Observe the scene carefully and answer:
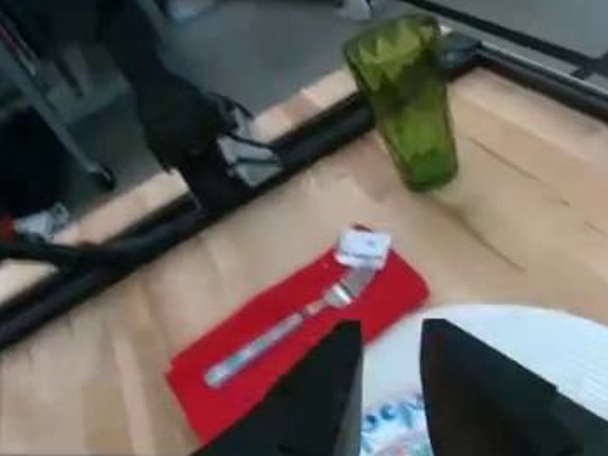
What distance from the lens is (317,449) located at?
0.057m

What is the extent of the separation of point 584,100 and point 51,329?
0.640 meters

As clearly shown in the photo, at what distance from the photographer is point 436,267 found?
1.650ft

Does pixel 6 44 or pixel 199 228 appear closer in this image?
pixel 199 228

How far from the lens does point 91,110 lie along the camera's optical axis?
3021 millimetres

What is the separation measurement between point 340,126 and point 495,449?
2.159 feet

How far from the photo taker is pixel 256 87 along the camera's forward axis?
2.743 meters

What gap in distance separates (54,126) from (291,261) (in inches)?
85.38

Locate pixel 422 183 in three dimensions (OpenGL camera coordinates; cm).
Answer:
(12.3, 4.6, -57.7)

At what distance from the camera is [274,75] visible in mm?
2768

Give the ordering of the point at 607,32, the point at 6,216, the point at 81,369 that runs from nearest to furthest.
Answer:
the point at 81,369 → the point at 607,32 → the point at 6,216

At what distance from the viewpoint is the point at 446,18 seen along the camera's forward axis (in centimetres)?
257.4

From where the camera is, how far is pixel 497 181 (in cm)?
55.5

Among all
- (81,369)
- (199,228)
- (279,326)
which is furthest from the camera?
(199,228)

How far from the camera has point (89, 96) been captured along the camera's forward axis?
292.4 centimetres

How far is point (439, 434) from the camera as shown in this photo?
88 millimetres

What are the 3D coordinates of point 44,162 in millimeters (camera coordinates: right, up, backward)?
(-1189, 298, -2659)

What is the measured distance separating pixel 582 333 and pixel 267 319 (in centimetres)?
26.6

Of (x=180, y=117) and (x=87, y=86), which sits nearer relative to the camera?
(x=180, y=117)

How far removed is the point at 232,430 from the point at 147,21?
550 millimetres

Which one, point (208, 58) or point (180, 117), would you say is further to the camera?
point (208, 58)

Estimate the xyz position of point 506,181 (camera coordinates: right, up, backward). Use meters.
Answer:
(0.201, 0.046, -0.549)

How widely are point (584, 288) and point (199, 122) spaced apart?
0.402 meters
